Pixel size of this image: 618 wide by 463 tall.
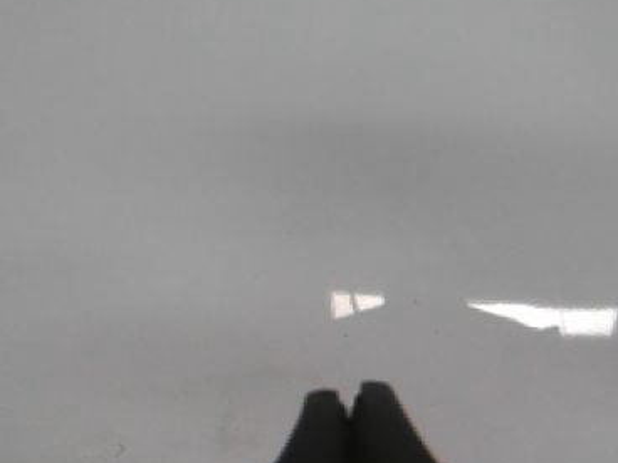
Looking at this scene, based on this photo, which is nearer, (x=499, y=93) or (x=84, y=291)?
(x=499, y=93)

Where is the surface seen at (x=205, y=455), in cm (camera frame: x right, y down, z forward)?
(-3.6, 7.8, 28.8)

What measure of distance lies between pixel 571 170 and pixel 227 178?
0.12m

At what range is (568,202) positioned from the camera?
0.882ft

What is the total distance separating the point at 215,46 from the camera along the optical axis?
0.943ft

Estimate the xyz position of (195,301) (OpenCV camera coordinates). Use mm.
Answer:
(-39, 24, 289)

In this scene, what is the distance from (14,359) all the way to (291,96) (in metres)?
0.14

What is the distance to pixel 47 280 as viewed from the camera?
297 millimetres

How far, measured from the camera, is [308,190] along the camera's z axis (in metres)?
0.28

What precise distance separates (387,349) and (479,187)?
6.3 centimetres

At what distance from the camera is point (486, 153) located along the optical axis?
0.896 feet

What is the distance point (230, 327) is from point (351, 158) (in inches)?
2.84

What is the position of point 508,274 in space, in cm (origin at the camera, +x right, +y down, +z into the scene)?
(6.7, 1.4, 27.2)

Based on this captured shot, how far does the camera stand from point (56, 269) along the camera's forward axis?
29.6 cm

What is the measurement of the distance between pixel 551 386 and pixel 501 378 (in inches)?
0.65

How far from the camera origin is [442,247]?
0.904 ft

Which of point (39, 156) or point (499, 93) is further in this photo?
point (39, 156)

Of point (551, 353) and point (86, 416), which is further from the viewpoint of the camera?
point (86, 416)

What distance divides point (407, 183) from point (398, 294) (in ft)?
0.12

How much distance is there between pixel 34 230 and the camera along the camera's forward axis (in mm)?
298

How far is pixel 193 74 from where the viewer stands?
28.9 cm
